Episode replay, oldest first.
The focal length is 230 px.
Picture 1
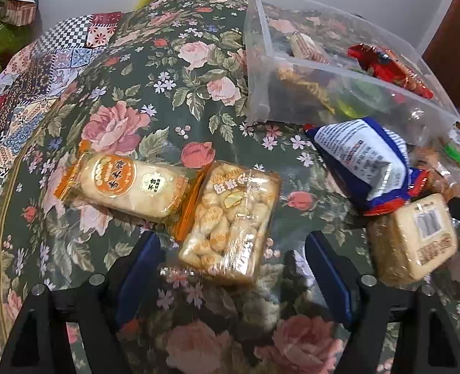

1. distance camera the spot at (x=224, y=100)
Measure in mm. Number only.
195
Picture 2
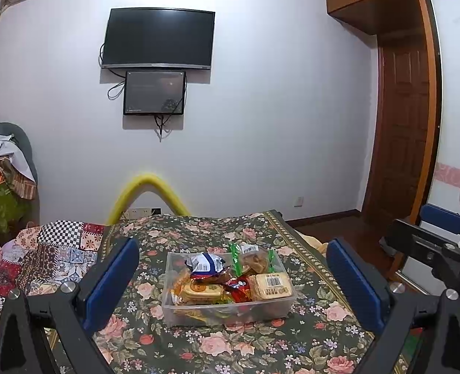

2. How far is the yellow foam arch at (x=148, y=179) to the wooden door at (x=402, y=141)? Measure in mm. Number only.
2220
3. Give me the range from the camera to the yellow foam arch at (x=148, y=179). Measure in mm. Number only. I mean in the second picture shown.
1495
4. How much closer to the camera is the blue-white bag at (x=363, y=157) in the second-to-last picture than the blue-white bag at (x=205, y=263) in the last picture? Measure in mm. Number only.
287
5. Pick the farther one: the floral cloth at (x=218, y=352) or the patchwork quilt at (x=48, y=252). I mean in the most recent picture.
patchwork quilt
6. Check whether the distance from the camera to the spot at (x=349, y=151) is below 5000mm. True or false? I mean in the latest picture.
True.
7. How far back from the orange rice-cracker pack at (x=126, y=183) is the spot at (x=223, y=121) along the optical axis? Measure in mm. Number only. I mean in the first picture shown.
52
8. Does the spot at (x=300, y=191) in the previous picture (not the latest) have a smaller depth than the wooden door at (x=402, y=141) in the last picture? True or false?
True.
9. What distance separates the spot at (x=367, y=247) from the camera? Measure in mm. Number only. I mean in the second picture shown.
1673
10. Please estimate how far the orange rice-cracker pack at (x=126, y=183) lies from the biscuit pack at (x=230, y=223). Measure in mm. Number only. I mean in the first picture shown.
71
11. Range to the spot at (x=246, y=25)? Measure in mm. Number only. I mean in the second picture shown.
1370
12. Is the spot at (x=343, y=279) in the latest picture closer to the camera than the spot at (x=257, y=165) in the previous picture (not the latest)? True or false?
True.
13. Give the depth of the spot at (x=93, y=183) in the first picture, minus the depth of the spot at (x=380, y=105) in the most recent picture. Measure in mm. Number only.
-1695
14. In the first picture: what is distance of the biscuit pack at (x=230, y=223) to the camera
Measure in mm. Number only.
127
